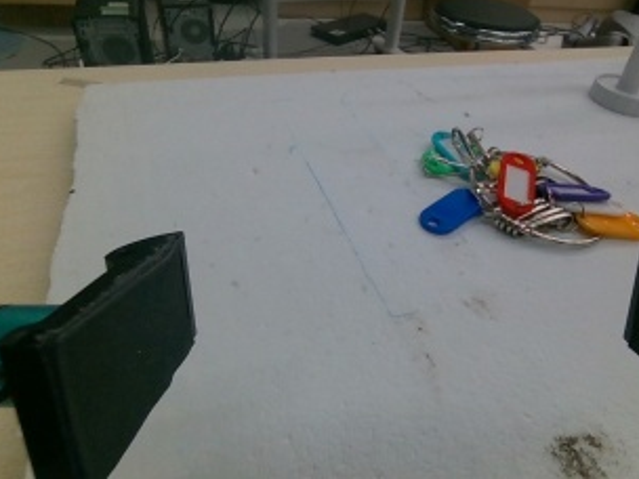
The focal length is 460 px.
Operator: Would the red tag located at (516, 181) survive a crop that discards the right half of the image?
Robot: No
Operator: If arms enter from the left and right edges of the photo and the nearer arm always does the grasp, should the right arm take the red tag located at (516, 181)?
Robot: Yes
